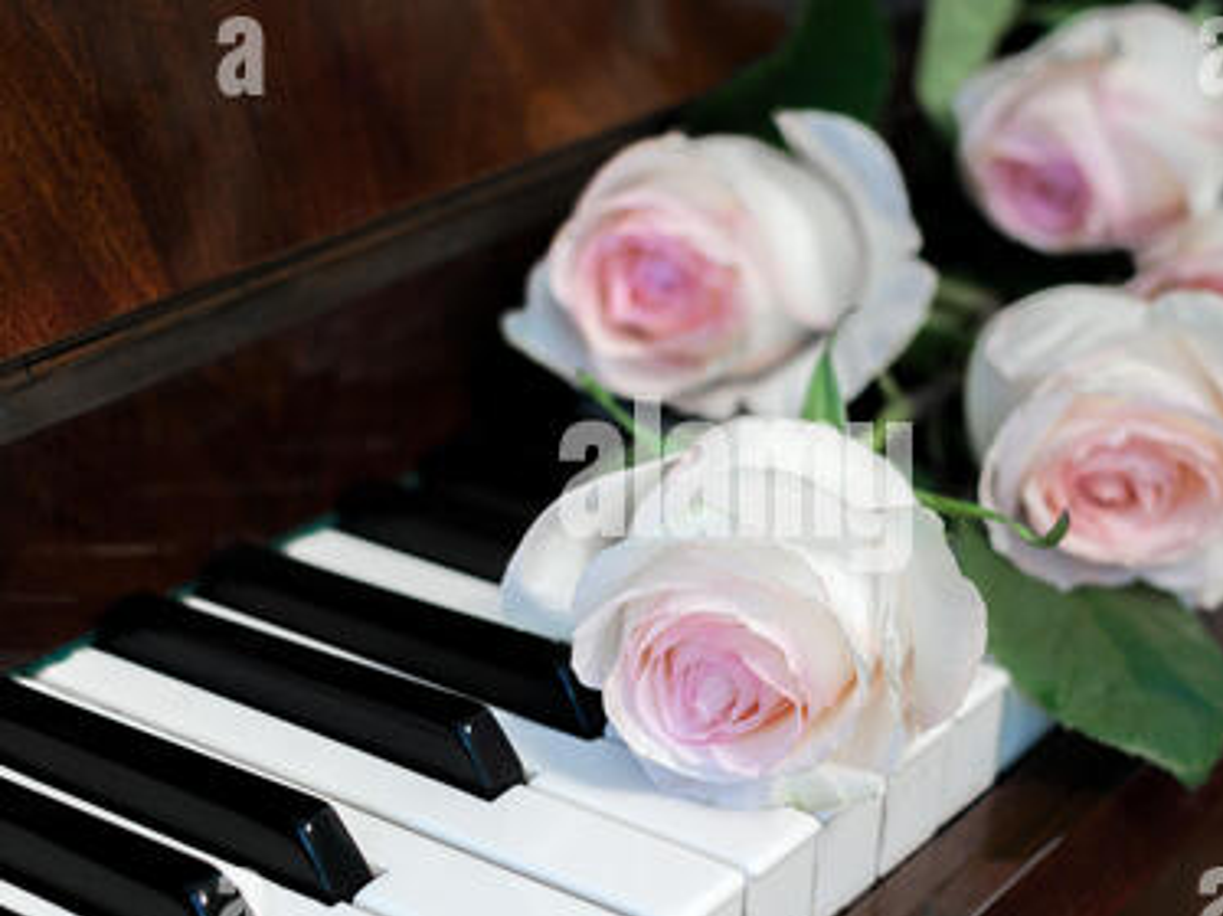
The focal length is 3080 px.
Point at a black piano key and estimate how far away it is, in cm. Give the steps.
Position in the image: (318, 691)
Edges: (103, 616), (524, 776)
Size in pixels = √((524 − 103)² + (776 − 616)²) = 450 px
True size ≈ 8.1 cm
Distance = focal length × true size ÷ size in pixels = 3080 × 8.1 ÷ 450 = 55.4 cm
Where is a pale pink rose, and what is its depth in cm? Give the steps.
Position in the image: (757, 606)
Edges: (508, 570), (982, 646)
Size in pixels = √((982 − 508)² + (646 − 570)²) = 480 px
True size ≈ 8.1 cm
Distance = focal length × true size ÷ size in pixels = 3080 × 8.1 ÷ 480 = 52.0 cm
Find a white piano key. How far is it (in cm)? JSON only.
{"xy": [452, 812], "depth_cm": 53.0}
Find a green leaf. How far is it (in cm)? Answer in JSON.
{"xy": [1110, 662], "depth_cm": 58.6}
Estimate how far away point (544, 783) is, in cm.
54.0
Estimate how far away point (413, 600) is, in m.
0.588
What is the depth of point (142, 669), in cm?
57.1
